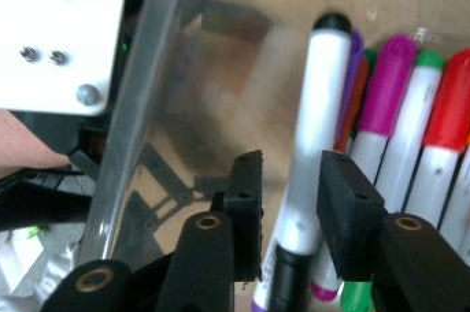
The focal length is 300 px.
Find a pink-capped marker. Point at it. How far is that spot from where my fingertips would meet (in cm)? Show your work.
Where the fingertips would meet: at (284, 181), depth ≈ 11.2 cm
Pink-capped marker: at (391, 71), depth ≈ 13.6 cm
Ahead = object depth - fingertip depth = 13.6 - 11.2 = 2.4 cm
Right of the fingertips ≈ 5.1 cm
Down from the fingertips ≈ -4.9 cm
Total distance = √(ahead² + right² + down²) = √(2.4² + 5.1² + (-4.9)²) = 7.5 cm
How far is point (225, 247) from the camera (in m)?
0.063
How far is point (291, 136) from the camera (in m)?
0.188
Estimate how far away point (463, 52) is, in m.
0.132
